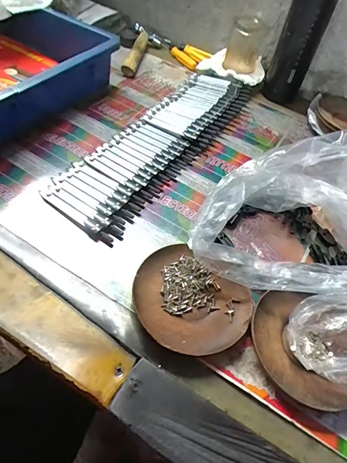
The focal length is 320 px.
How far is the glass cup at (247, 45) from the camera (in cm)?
56.9
